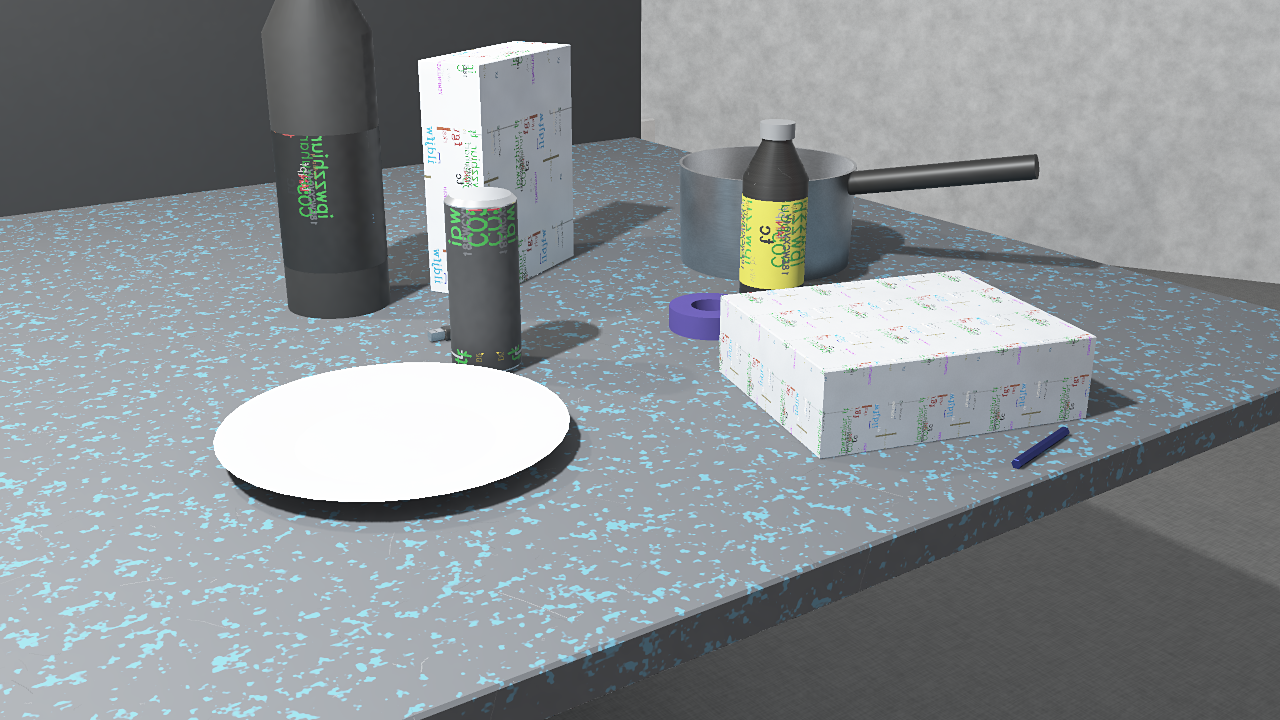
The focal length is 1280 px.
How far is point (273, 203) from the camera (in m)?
1.470
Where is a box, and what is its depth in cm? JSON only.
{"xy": [501, 144], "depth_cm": 111.0}
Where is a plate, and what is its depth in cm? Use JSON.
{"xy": [391, 432], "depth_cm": 84.7}
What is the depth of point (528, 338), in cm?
103.5
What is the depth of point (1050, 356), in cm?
85.4
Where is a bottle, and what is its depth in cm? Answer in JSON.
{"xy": [774, 212], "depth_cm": 108.9}
